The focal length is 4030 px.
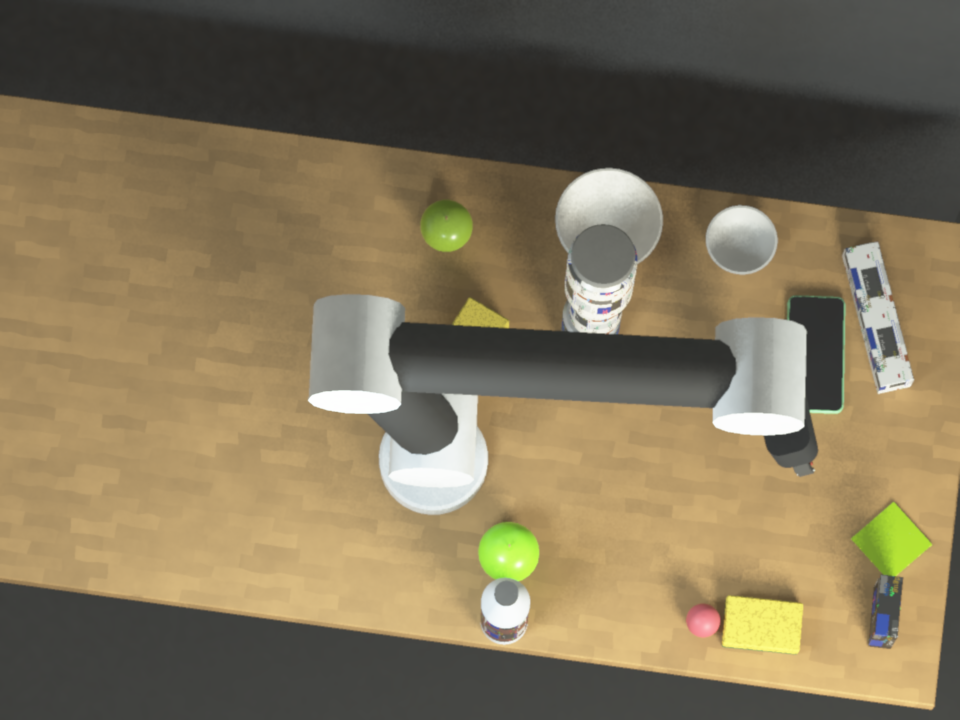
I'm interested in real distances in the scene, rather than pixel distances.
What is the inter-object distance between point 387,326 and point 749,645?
0.766m

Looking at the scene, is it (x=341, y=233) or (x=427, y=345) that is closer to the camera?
(x=427, y=345)

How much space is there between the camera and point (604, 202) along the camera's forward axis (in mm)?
5260

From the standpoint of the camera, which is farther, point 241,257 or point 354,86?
point 354,86

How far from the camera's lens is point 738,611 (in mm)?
5107

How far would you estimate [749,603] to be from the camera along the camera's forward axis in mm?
5109

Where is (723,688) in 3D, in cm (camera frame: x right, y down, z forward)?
(36.4, 49.1, 602.6)

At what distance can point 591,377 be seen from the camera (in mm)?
4637

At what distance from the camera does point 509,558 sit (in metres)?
5.075

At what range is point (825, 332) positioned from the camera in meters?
5.215

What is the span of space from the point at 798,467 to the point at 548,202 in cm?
60.2

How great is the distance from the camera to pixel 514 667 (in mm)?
6030

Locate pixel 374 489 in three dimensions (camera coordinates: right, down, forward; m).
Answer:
(-0.135, 0.166, 5.166)

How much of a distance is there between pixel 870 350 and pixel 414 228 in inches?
24.10

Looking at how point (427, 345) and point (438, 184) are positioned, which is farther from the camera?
point (438, 184)

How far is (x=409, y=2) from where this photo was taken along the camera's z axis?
17.265 feet

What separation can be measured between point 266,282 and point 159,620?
0.968m
